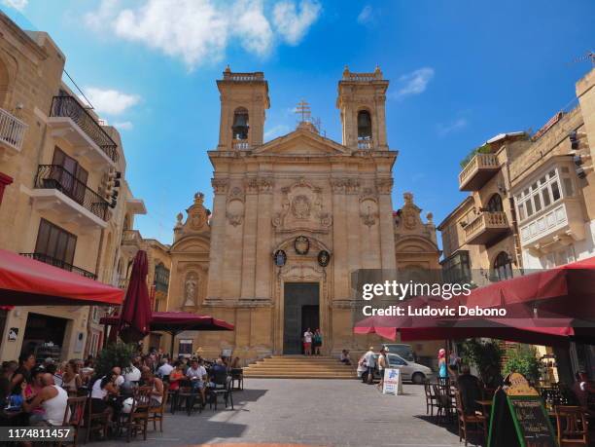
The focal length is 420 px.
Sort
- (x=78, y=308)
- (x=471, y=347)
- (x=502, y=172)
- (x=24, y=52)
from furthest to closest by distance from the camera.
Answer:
(x=502, y=172) → (x=78, y=308) → (x=24, y=52) → (x=471, y=347)

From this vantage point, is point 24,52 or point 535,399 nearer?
point 535,399

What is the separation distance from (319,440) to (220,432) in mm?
1995

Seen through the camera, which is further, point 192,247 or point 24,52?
point 192,247

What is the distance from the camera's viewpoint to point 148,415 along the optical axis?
783 cm

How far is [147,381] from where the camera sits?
30.1ft

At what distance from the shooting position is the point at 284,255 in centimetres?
2666

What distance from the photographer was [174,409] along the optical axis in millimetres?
11141

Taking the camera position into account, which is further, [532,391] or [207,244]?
[207,244]

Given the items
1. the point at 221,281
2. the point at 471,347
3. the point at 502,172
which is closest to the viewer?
the point at 471,347

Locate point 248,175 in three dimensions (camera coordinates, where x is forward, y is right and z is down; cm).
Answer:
(2869, -335, -326)

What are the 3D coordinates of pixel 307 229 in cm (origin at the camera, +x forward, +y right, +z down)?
(2723, 66, 38)

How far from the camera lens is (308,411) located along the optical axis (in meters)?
10.7

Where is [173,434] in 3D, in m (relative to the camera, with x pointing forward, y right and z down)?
(8.14, -2.40, 4.09)

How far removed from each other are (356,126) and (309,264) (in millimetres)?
11105

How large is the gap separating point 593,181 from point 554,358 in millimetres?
7022

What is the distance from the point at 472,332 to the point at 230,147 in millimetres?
24297

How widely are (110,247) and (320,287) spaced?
486 inches

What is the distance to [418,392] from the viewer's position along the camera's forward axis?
16.0 meters

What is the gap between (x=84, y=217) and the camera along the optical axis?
17.2 meters

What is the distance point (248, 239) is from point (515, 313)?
68.4 ft

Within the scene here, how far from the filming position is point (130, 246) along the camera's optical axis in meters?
28.3

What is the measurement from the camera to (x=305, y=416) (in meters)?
9.96
